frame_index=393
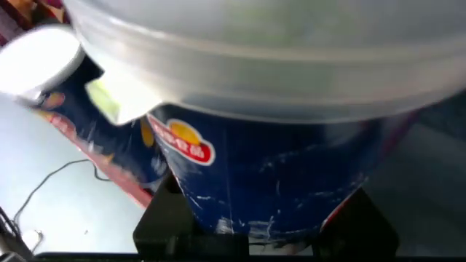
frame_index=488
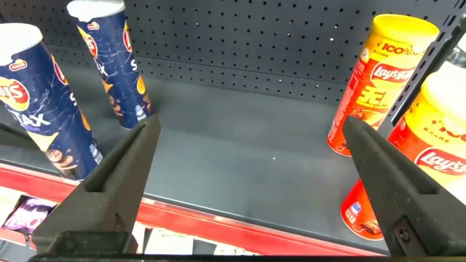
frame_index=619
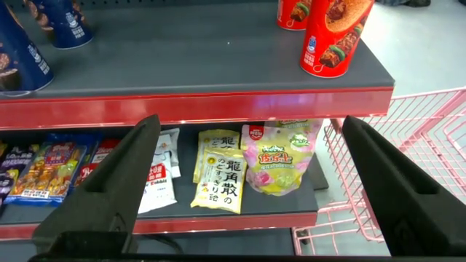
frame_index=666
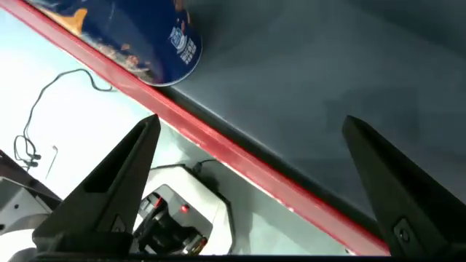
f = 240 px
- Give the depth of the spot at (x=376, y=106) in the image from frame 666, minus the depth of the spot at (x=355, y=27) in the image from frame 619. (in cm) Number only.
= -9.7
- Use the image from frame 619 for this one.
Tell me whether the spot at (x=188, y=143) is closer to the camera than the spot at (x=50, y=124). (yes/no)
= No
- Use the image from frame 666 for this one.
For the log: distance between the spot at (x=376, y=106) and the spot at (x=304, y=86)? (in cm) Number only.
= 5.4
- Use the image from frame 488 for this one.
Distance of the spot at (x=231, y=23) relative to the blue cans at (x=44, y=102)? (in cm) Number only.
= 32.5
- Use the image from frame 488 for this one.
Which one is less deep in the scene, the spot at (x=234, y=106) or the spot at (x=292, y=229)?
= spot at (x=292, y=229)
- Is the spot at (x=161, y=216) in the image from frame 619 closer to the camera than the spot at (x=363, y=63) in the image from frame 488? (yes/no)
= No
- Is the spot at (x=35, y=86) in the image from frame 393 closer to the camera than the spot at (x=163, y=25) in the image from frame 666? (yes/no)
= No
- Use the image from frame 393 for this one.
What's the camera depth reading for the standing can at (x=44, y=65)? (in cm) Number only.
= 17.1
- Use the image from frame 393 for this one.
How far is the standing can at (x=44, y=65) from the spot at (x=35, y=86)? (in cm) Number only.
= 1.9
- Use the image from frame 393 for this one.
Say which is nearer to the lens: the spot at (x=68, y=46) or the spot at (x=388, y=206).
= spot at (x=68, y=46)
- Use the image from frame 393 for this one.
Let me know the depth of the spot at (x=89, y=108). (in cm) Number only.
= 19.1
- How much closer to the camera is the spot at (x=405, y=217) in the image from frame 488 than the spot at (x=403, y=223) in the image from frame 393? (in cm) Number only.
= 19.2
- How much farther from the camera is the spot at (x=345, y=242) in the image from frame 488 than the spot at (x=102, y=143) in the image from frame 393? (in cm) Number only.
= 7.6
